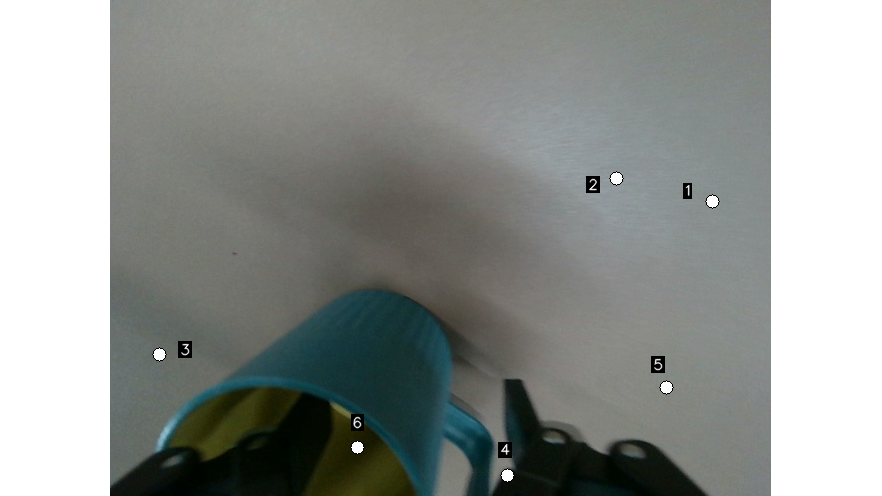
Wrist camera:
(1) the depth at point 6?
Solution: 184 millimeters.
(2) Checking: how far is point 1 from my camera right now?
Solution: 164 millimeters.
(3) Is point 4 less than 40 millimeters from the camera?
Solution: No.
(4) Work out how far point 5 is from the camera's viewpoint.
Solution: 181 millimeters.
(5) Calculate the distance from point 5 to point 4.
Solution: 128 millimeters.
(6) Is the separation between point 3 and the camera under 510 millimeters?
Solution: Yes.
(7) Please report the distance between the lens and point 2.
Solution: 167 millimeters.
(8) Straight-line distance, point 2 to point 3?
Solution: 241 millimeters.
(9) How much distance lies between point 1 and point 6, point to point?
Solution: 189 millimeters.
